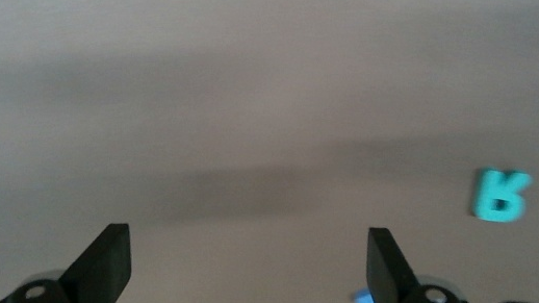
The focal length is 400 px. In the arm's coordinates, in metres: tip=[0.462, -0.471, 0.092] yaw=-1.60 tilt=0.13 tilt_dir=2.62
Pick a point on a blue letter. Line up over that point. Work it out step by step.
Blue letter: at (362, 301)
Spot straight below the gripper: (268, 160)
Offset right in the picture ~ 0.063 m
Offset up in the picture ~ -0.100 m
Picture right, in the arm's axes = (cos(yaw), sin(yaw)) = (cos(-1.60), sin(-1.60)) = (-0.029, -1.000)
Picture up, in the arm's axes = (-sin(yaw), cos(yaw)) = (1.000, -0.029)
Move = offset right * picture right + offset up * picture up = 0.063 * (-0.029, -1.000) + (-0.100) * (1.000, -0.029) = (-0.102, -0.060) m
Goal = tip + move = (0.462, -0.471) + (-0.102, -0.060) = (0.360, -0.531) m
Length of the move = sqrt((-0.102)**2 + (-0.060)**2) = 0.118 m
Already lined up (within 0.02 m)? 0.118 >= 0.02, so no
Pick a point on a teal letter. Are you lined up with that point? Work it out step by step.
Teal letter: at (501, 196)
Spot straight below the gripper: (268, 160)
Offset right in the picture ~ 0.145 m
Offset up in the picture ~ -0.020 m
Picture right, in the arm's axes = (cos(yaw), sin(yaw)) = (cos(-1.60), sin(-1.60)) = (-0.029, -1.000)
Picture up, in the arm's axes = (-sin(yaw), cos(yaw)) = (1.000, -0.029)
Move = offset right * picture right + offset up * picture up = 0.145 * (-0.029, -1.000) + (-0.020) * (1.000, -0.029) = (-0.024, -0.144) m
Goal = tip + move = (0.462, -0.471) + (-0.024, -0.144) = (0.438, -0.615) m
Length of the move = sqrt((-0.024)**2 + (-0.144)**2) = 0.146 m
Lined up (within 0.02 m)? 0.146 >= 0.02, so no
